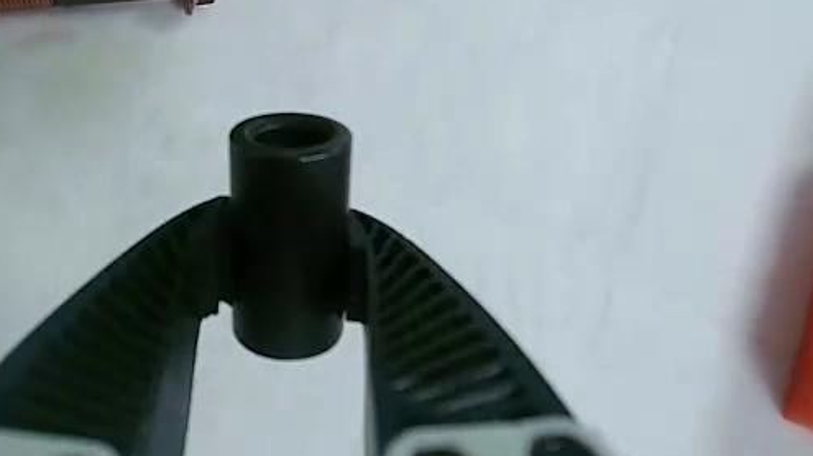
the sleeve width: 0.023 m
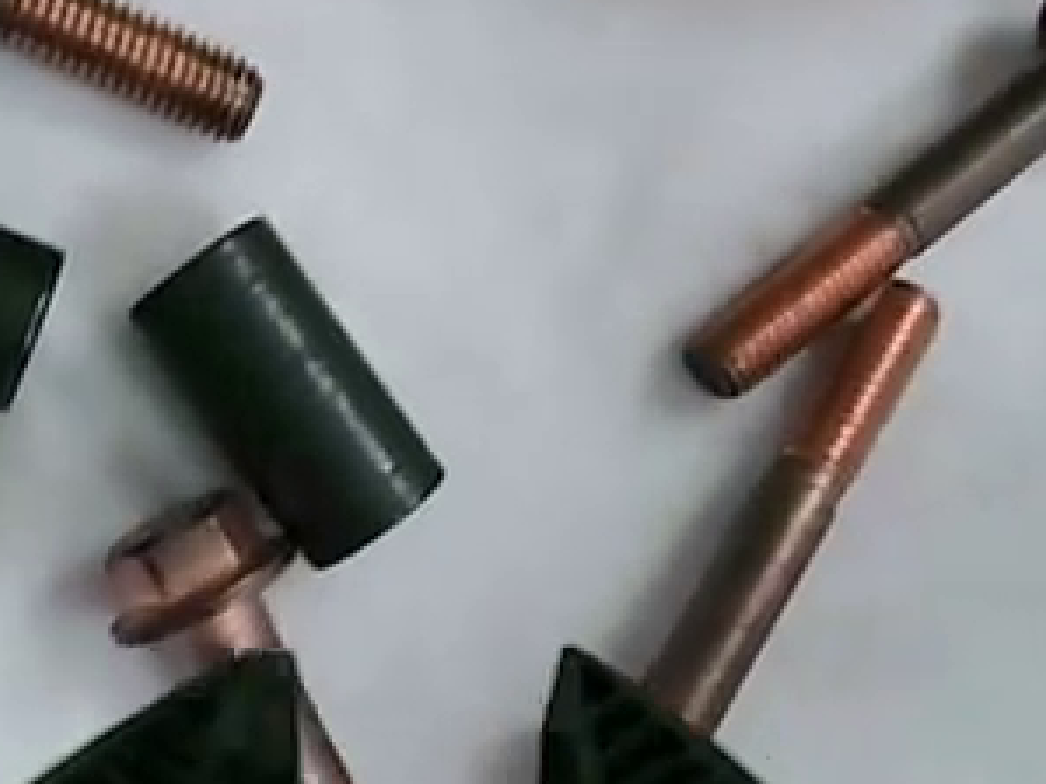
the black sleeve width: 0.018 m
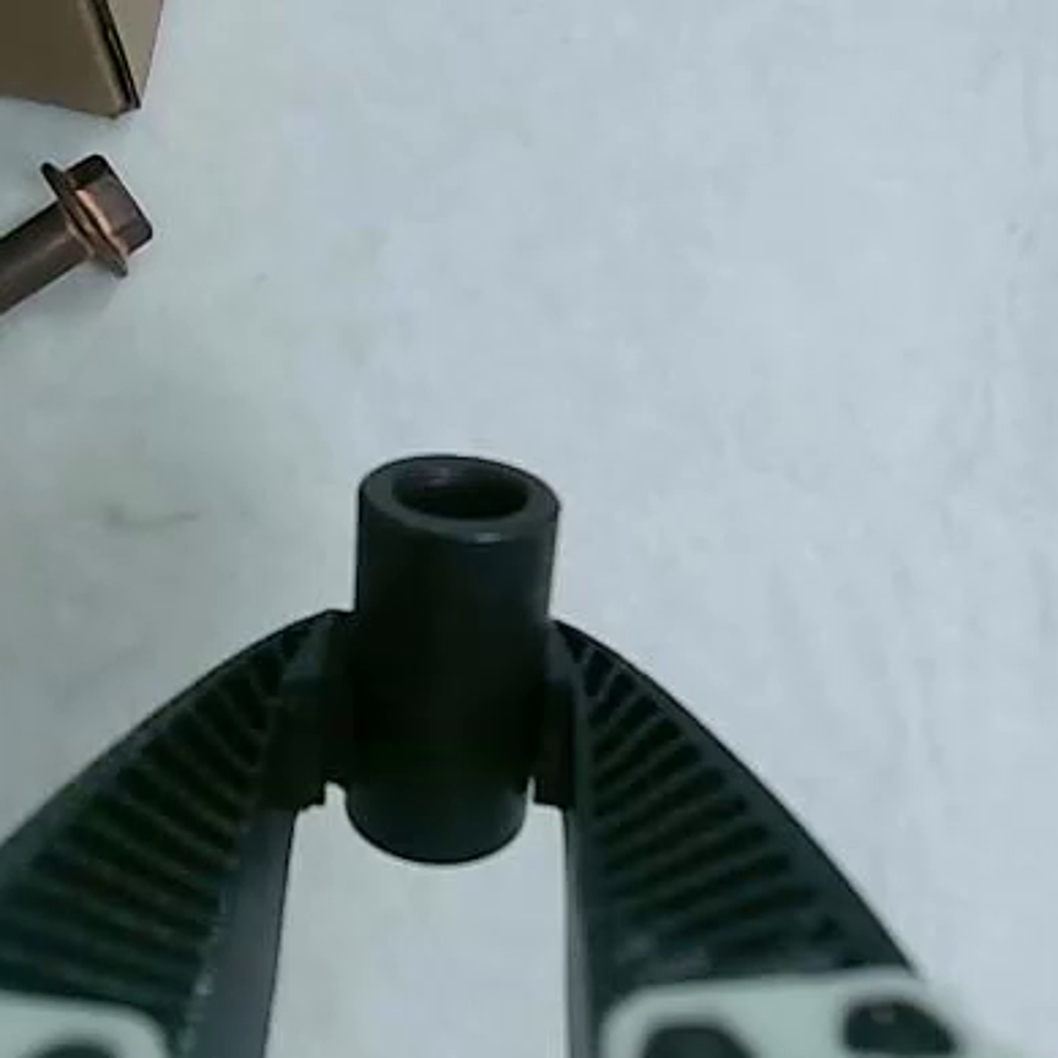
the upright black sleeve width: 0.020 m
